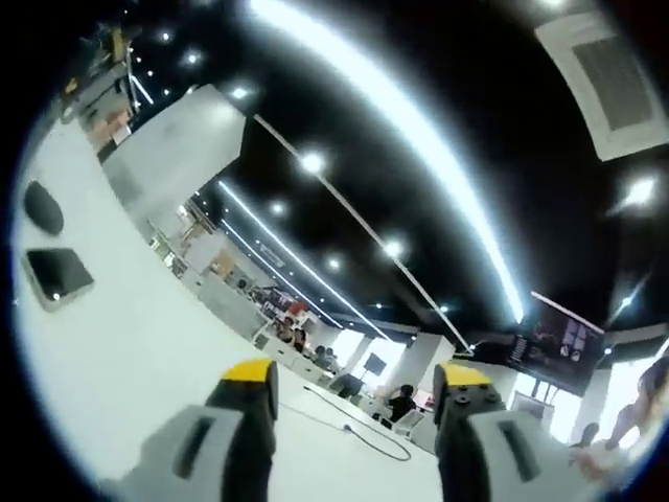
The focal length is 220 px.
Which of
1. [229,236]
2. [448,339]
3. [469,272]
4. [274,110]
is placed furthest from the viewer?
[229,236]

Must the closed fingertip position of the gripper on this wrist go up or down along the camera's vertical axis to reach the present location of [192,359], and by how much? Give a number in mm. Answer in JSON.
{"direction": "down", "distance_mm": 143}

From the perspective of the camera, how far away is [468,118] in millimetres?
1486

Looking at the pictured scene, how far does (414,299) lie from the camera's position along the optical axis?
442.6 cm

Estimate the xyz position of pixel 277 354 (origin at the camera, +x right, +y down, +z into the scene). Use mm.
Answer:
(-841, 1091, 2261)

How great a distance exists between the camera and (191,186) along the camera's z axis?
244.2 centimetres

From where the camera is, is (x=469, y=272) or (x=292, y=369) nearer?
(x=292, y=369)

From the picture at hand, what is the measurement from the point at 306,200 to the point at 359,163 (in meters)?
1.54

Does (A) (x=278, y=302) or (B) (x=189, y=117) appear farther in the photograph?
(A) (x=278, y=302)

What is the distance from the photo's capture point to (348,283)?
538.6 centimetres

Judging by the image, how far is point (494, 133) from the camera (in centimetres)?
144.2

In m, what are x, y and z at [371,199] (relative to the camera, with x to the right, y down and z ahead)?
(0.293, -0.843, 3.038)

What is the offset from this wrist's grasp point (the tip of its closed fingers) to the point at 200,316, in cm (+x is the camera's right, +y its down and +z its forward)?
(-54.9, 16.0, 52.4)

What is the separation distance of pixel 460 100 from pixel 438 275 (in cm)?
269.9

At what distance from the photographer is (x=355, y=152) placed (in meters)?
2.57

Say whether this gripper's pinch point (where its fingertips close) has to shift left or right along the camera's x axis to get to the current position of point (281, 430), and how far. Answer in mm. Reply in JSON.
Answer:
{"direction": "left", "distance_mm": 124}

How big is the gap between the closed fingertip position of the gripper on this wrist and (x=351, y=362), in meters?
7.07

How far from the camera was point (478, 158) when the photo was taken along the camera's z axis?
1.72 m

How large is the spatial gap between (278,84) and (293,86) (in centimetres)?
27.4

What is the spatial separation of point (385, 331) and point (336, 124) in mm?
5776

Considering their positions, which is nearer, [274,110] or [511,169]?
[511,169]

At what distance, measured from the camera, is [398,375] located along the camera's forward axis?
4305 millimetres

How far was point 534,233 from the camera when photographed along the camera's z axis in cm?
186.6

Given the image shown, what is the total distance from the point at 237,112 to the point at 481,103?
2844 mm

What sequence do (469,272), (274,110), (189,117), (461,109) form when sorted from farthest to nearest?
(469,272) → (274,110) → (189,117) → (461,109)

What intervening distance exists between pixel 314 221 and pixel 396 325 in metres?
3.63

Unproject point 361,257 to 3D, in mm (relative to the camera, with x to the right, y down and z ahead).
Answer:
(201, -19, 4319)
